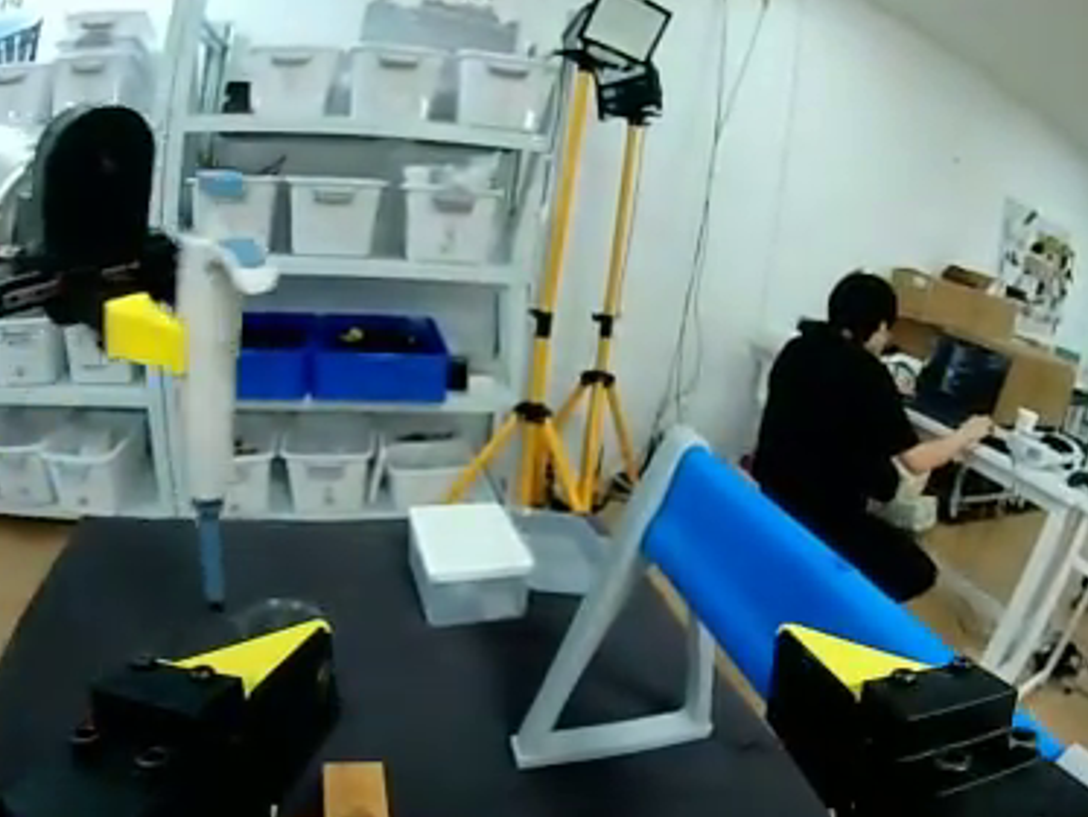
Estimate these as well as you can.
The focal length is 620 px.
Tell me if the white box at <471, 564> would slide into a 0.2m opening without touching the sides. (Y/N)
Y.

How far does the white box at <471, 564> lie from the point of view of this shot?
The depth is 56.6cm.

